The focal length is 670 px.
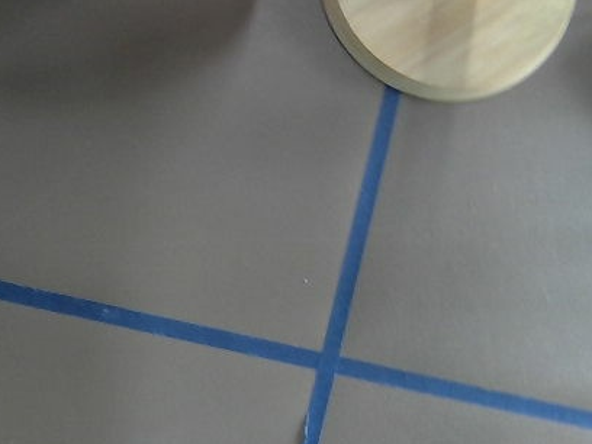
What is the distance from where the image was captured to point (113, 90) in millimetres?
352

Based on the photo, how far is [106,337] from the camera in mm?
351

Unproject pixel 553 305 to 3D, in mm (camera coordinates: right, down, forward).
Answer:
(145, 47, 396)

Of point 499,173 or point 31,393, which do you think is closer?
point 31,393

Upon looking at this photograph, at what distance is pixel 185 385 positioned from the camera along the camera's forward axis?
0.359m

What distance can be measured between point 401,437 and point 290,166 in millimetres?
160

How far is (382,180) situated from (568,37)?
0.142 metres

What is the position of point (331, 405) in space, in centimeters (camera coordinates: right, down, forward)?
(1.9, 9.9, 37.3)

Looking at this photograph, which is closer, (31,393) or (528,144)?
(31,393)

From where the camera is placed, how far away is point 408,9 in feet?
1.214

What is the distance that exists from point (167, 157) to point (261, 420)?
0.491ft

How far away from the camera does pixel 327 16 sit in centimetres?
37.3

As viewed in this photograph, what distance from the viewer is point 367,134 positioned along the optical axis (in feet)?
1.238

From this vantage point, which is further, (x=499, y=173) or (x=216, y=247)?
(x=499, y=173)

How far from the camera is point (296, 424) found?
36.9 centimetres

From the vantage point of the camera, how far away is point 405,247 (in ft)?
1.250

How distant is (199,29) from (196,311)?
6.04 inches

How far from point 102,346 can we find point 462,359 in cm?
19.7

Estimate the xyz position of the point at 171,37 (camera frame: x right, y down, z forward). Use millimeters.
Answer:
(-68, -101, 358)

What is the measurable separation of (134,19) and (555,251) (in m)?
0.270

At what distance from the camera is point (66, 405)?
348 millimetres
